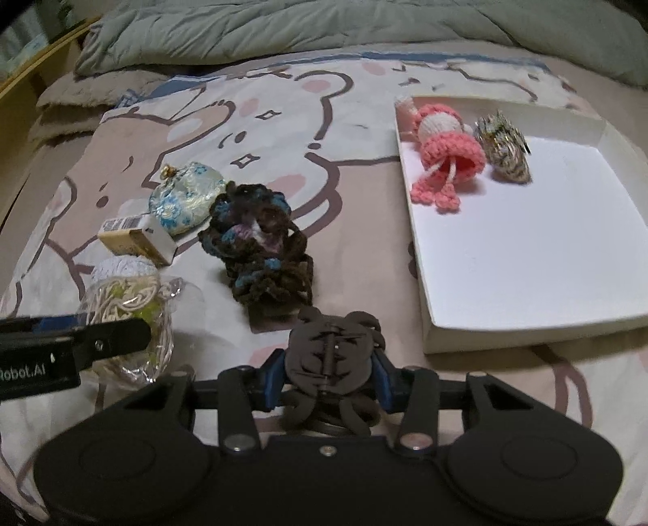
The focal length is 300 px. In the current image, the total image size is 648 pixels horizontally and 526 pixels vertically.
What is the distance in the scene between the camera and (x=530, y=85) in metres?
0.349

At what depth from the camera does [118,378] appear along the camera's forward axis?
0.463 ft

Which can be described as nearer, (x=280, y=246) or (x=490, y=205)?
(x=280, y=246)

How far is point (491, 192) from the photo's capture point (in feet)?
0.830

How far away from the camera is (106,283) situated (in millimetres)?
159

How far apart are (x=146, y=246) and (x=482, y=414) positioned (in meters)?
0.281

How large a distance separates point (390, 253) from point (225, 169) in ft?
0.713

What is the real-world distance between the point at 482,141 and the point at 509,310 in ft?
0.600

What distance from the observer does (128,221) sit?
0.767ft

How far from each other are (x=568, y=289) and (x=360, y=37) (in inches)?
25.67

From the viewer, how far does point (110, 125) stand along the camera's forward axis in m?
0.426

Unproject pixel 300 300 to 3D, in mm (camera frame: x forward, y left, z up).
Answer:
(219, 22, -14)

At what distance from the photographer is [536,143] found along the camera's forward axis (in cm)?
28.2

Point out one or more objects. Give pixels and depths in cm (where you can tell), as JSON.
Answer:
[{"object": "pink crochet doll", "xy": [446, 158], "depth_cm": 23.6}, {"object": "striped hair tie", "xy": [504, 154]}, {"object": "white box", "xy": [527, 251], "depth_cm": 21.8}, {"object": "bed sheet", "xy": [365, 227], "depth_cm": 25.3}, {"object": "dark crochet pouch", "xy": [259, 247], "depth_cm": 19.7}]

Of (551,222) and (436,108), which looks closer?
(551,222)

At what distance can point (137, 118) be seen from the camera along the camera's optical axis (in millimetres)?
434

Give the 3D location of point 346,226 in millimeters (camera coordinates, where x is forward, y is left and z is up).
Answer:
(255, -14, 47)
